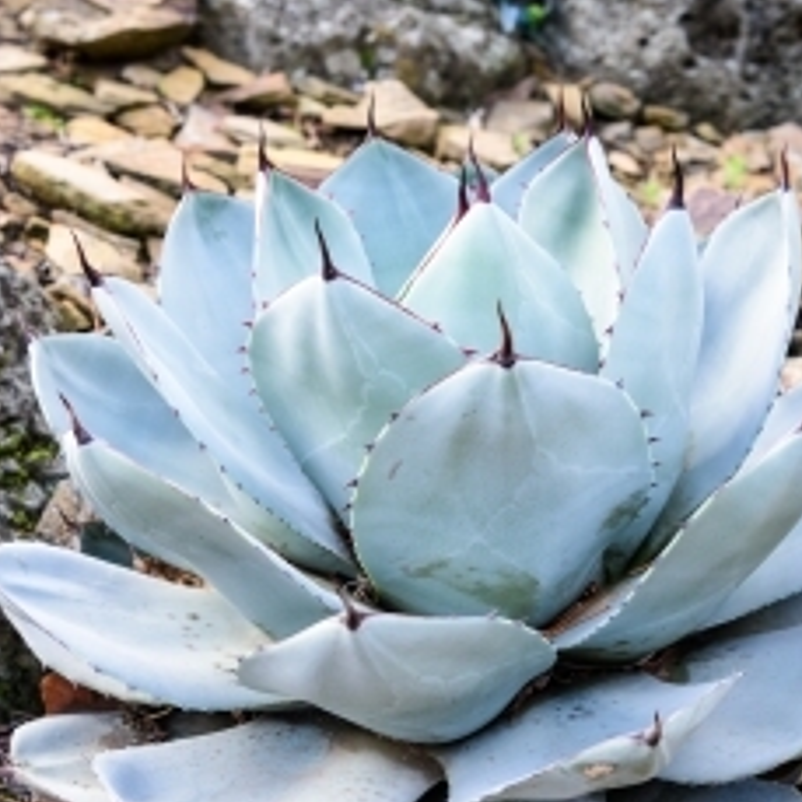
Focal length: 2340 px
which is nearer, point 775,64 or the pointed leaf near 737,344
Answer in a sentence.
The pointed leaf near 737,344 sits closer.

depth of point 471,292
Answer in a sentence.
It's roughly 39.4in from the lens.

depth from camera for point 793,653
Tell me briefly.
39.9in.

